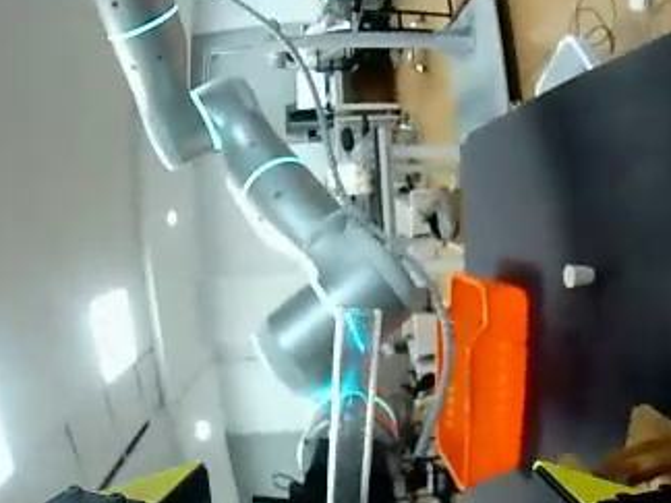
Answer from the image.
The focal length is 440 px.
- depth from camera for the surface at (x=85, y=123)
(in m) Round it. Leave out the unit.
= 2.7
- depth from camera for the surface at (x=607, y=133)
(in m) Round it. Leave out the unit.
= 0.3
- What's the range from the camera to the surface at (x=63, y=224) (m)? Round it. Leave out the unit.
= 2.4
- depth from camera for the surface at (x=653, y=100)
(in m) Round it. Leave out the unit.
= 0.3
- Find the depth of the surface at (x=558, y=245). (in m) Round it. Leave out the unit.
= 0.4
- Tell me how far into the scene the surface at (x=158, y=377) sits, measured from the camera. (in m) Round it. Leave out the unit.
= 3.7
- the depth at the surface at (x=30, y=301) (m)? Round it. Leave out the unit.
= 2.0
